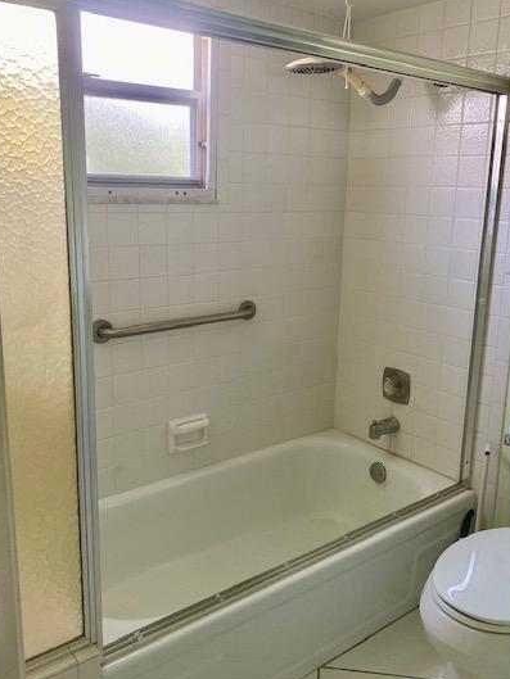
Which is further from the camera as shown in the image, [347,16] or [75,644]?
[347,16]

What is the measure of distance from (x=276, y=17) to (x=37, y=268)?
5.30ft

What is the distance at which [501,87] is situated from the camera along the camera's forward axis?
2044mm

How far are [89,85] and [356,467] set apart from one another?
5.97ft

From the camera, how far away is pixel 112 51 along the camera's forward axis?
2.05m

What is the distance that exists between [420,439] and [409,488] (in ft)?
0.67

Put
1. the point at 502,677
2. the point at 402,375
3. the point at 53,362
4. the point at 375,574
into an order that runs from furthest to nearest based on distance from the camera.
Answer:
the point at 402,375
the point at 375,574
the point at 502,677
the point at 53,362

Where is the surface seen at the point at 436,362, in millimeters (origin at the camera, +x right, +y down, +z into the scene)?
(711, 90, 2441)

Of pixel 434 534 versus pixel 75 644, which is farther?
pixel 434 534

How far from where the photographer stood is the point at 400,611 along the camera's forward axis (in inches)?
88.5

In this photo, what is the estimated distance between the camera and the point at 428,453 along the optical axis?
8.24 ft

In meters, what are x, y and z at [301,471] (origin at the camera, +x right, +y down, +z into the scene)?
(0.21, 0.59, 2.79)

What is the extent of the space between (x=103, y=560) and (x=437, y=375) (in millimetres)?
1424

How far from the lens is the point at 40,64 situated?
1.11m

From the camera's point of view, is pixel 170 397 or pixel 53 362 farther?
pixel 170 397

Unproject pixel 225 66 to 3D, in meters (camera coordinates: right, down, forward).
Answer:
(-0.11, -0.98, 2.23)

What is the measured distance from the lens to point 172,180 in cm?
224

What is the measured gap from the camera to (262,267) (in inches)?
99.4

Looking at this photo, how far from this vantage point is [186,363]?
242 centimetres

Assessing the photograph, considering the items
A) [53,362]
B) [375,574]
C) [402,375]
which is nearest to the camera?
[53,362]

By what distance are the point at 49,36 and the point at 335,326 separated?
6.30 feet

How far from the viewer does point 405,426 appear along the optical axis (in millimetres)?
2585

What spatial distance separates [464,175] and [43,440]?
1.73 m
